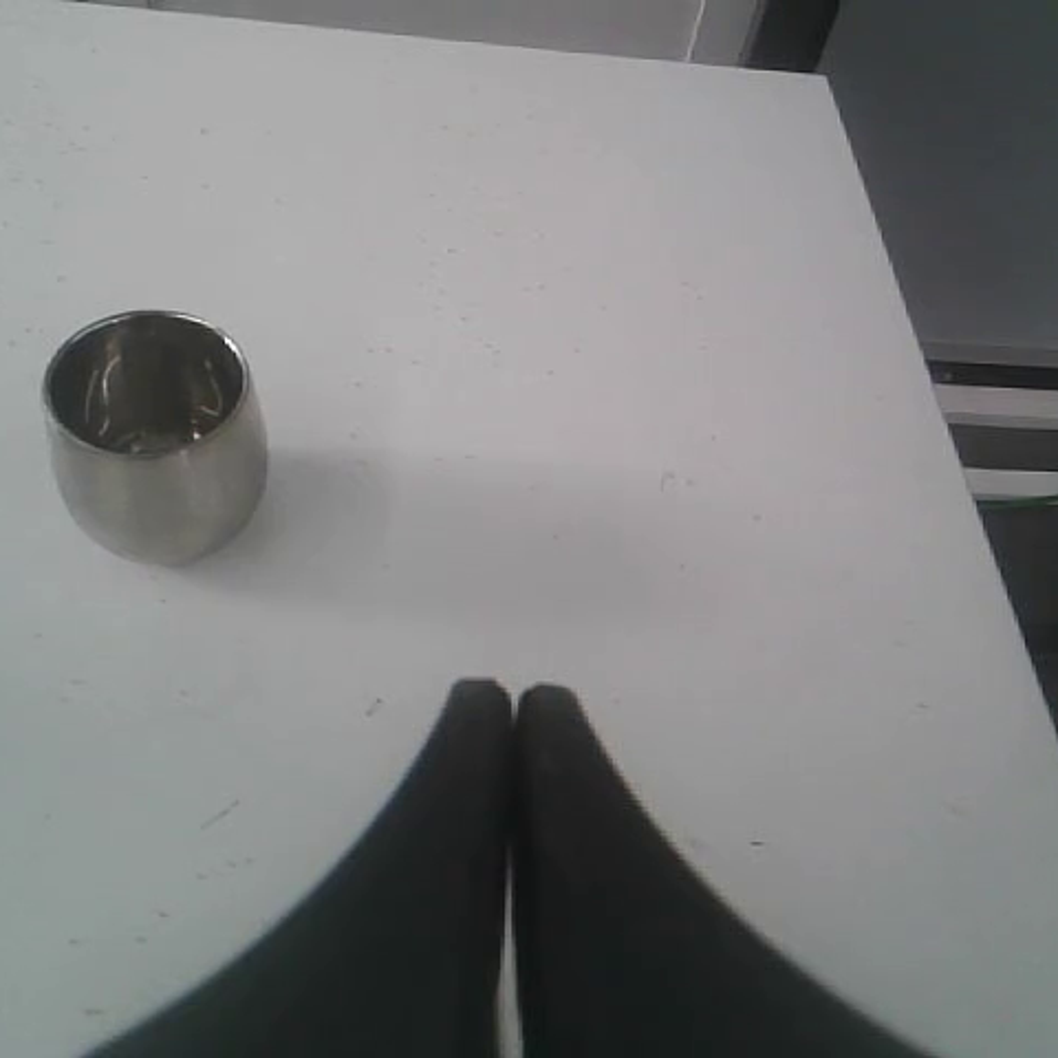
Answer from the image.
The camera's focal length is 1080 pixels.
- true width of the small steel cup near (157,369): 0.07 m
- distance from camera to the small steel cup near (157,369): 0.41 m
